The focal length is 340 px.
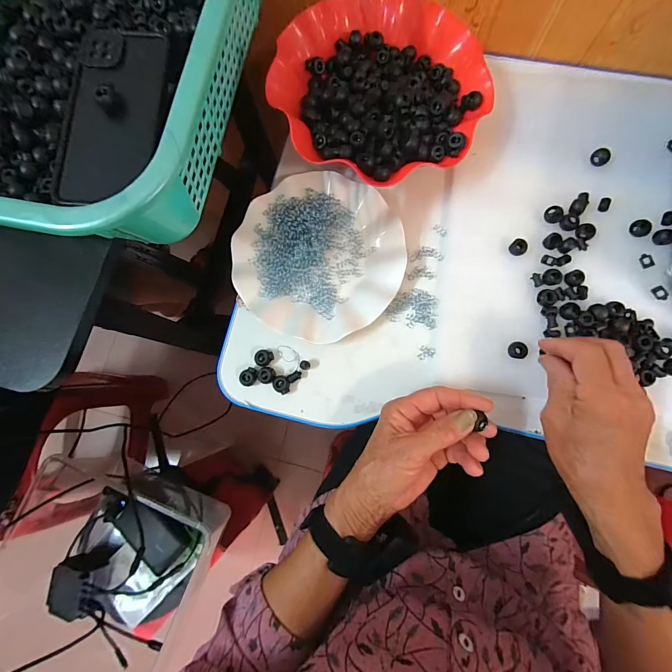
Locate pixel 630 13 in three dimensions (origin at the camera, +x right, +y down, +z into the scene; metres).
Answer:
(0.308, -0.338, 0.341)

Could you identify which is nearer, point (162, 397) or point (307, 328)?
point (307, 328)

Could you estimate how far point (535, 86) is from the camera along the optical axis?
384 mm

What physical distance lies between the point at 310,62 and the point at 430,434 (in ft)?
1.35

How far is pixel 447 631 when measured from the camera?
11.32 inches

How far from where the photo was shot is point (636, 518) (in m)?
0.24

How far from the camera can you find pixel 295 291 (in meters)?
0.37

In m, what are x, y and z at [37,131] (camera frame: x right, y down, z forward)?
(-0.251, -0.172, 0.283)

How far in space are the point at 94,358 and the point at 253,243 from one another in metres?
0.94

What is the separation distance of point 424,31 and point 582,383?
15.91 inches

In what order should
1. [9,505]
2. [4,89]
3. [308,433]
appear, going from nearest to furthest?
[4,89]
[9,505]
[308,433]

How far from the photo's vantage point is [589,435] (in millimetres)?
251

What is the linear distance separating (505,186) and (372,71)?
0.638 feet

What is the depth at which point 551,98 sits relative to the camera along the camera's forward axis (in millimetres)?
385

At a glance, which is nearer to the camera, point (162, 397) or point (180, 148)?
point (180, 148)

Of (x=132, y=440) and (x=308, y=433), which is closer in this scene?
(x=132, y=440)

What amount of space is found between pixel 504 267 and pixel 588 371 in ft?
0.47

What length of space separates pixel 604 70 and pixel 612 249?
0.23 metres

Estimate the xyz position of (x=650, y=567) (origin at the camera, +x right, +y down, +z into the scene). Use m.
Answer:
(0.222, 0.163, 0.244)

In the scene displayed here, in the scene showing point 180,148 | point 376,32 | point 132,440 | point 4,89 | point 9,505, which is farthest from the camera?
point 132,440

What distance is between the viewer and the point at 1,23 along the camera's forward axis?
0.931ft

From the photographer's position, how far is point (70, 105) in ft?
0.93

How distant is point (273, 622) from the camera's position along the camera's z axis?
30.2 centimetres
